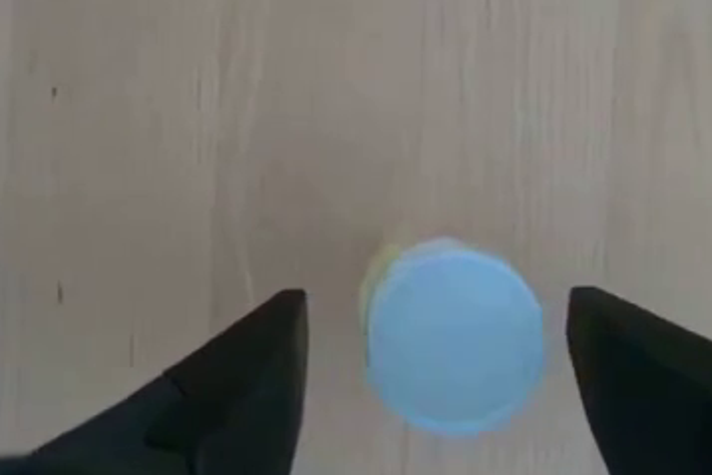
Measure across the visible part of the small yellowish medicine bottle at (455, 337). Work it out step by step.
Real size ≈ 2.4 cm
Opposite edges: (367, 337), (543, 337)
Size in the image = 543 - 367 = 176 px
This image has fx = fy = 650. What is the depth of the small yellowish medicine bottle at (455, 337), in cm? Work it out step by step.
Distance from the camera = focal length * real size / size in the image = 650 * 2.4 / 176 = 8.9 cm
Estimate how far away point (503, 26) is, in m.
0.152
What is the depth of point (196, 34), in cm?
14.7
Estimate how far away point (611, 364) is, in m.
0.090
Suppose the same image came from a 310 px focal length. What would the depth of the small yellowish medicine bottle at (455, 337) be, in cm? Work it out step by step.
Distance from the camera = focal length * real size / size in the image = 310 * 2.4 / 176 = 4.2 cm
